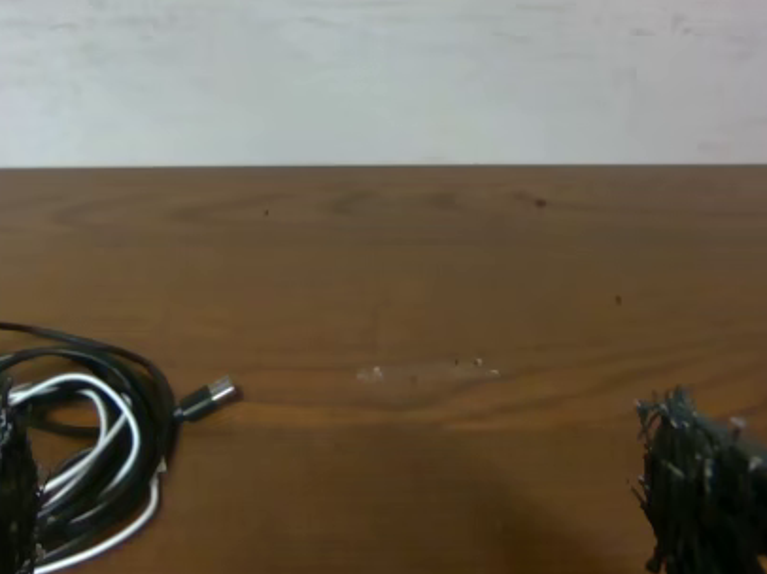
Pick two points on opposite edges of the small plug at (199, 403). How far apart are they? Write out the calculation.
Physical size: about 3.5 cm
Edges: (174, 416), (235, 386)
Size in the image = sqrt((235 - 174)^2 + (416 - 386)^2) = 68 px
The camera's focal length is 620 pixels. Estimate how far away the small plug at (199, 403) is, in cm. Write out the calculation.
Depth = focal length * physical size / size in the image = 620 * 3.5 / 68 = 31.9 cm
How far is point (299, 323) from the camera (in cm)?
39.8
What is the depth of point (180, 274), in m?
0.451
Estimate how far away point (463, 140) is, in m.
0.595
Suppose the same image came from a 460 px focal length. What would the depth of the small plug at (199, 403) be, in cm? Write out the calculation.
Depth = focal length * physical size / size in the image = 460 * 3.5 / 68 = 23.7 cm
